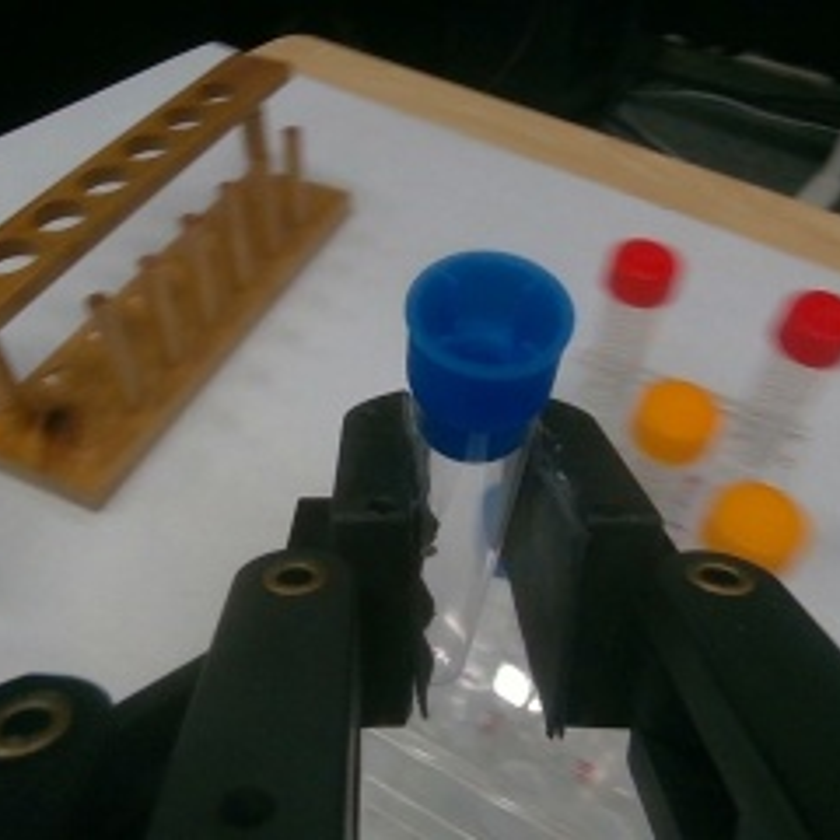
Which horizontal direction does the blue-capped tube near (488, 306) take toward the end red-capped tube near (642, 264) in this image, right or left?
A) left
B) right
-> B
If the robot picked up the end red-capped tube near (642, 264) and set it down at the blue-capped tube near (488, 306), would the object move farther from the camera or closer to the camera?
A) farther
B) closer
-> B
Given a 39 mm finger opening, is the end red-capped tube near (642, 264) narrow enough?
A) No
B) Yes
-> B
